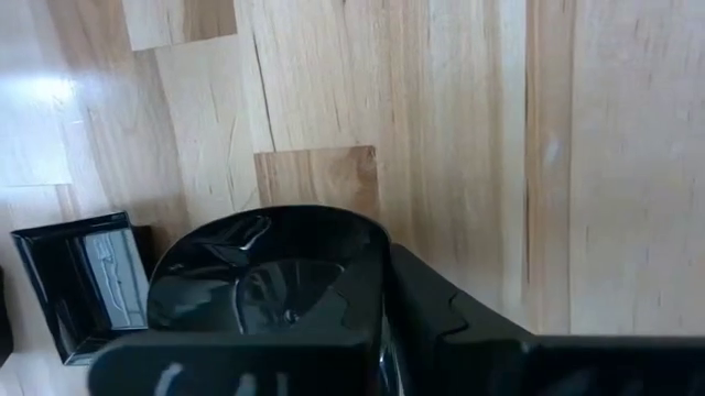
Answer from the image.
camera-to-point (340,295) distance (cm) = 7
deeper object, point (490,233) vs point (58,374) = point (58,374)
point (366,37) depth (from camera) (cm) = 11
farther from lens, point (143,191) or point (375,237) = point (143,191)
